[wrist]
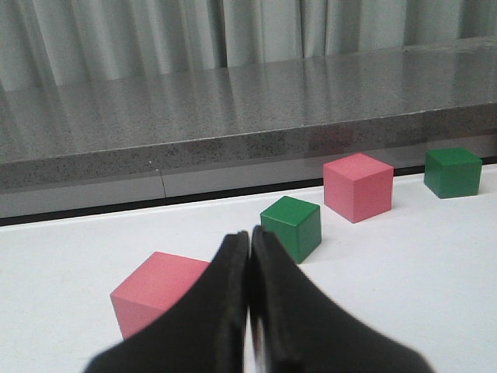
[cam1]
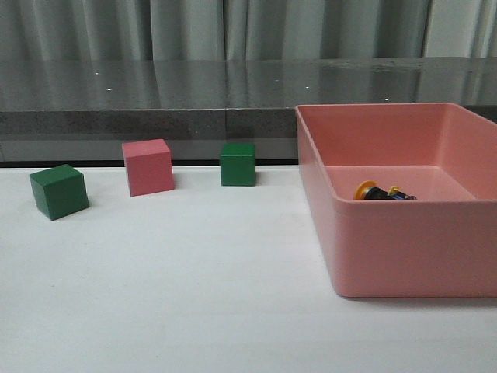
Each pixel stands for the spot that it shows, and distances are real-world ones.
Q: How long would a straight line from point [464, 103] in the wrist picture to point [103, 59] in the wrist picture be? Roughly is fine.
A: 91 centimetres
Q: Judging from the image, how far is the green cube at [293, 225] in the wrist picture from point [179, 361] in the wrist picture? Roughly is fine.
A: 35 centimetres
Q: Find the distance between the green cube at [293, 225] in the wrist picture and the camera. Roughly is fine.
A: 39 centimetres
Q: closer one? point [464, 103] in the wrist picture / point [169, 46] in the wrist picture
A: point [464, 103] in the wrist picture
